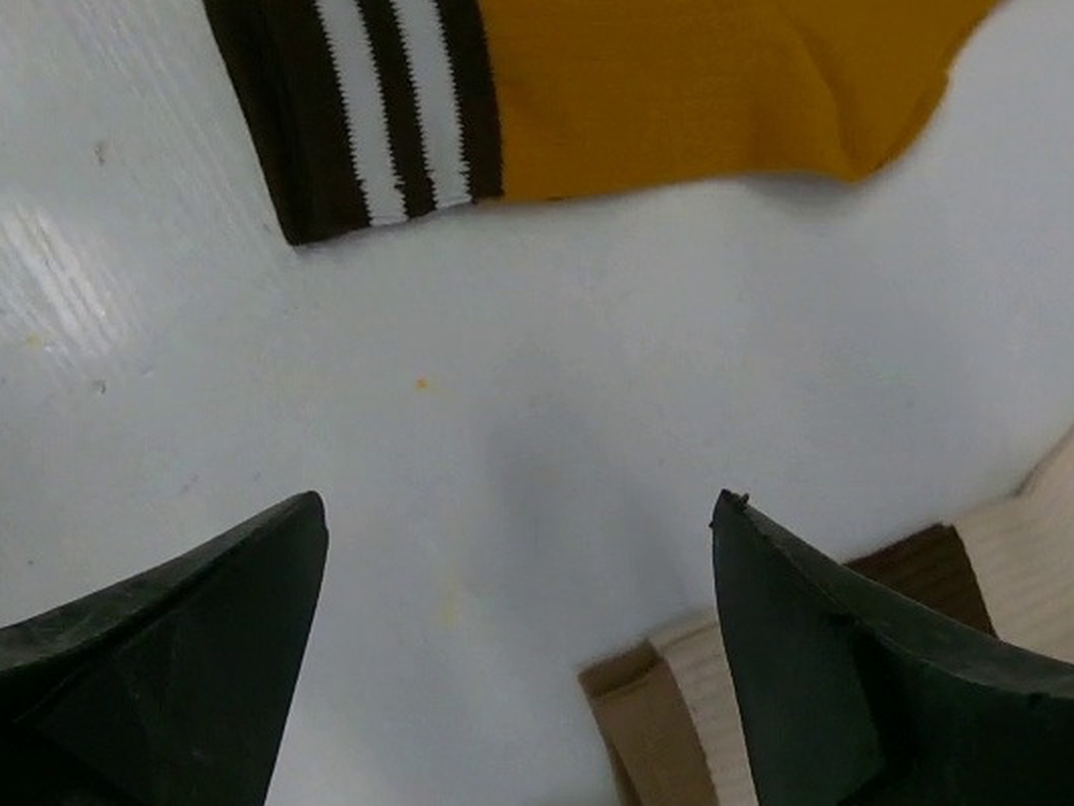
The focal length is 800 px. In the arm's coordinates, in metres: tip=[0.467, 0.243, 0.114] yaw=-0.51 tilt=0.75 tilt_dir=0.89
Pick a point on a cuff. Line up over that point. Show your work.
Cuff: pixel (354, 41)
Where the gripper would land: (482, 435)
Error right in the image ≈ -0.034 m
Error up in the image ≈ 0.109 m
Image right, in the arm's axes = (cos(yaw), sin(yaw)) = (cos(-0.51), sin(-0.51)) = (0.873, -0.488)
Image up, in the arm's axes = (-sin(yaw), cos(yaw)) = (0.488, 0.873)
Move = error right × image right + error up × image up = -0.034 × (0.873, -0.488) + 0.109 × (0.488, 0.873) = (0.024, 0.112) m
New position = tip + move = (0.467, 0.243) + (0.024, 0.112) = (0.491, 0.355) m
Length of the move = √(0.024² + 0.112²) = 0.115 m
Lined up before the move (within 0.02 m)? 0.115 ≥ 0.02, so no
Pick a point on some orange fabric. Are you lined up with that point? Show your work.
Orange fabric: pixel (655, 57)
Where the gripper would land: (482, 435)
Error right in the image ≈ 0.050 m
Error up in the image ≈ 0.108 m
Image right, in the arm's axes = (cos(yaw), sin(yaw)) = (cos(-0.51), sin(-0.51)) = (0.873, -0.488)
Image up, in the arm's axes = (-sin(yaw), cos(yaw)) = (0.488, 0.873)
Move = error right × image right + error up × image up = 0.050 × (0.873, -0.488) + 0.108 × (0.488, 0.873) = (0.096, 0.070) m
New position = tip + move = (0.467, 0.243) + (0.096, 0.070) = (0.563, 0.313) m
Length of the move = √(0.096² + 0.070²) = 0.119 m
Lined up (within 0.02 m)? 0.119 ≥ 0.02, so no
